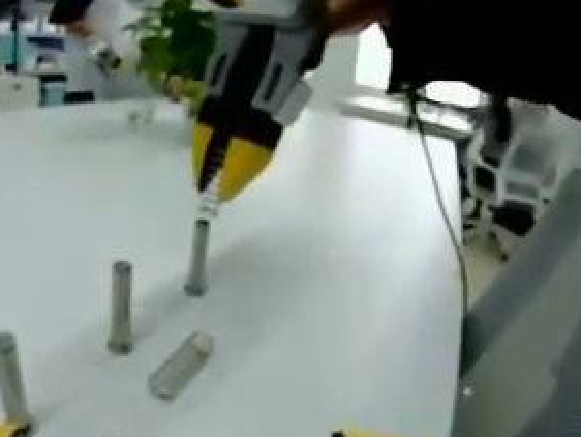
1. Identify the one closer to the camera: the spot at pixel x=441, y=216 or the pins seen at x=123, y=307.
the pins seen at x=123, y=307
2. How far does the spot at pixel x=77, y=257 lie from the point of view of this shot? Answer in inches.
13.6 inches
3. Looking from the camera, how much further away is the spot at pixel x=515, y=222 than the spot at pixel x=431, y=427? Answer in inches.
116.0 inches
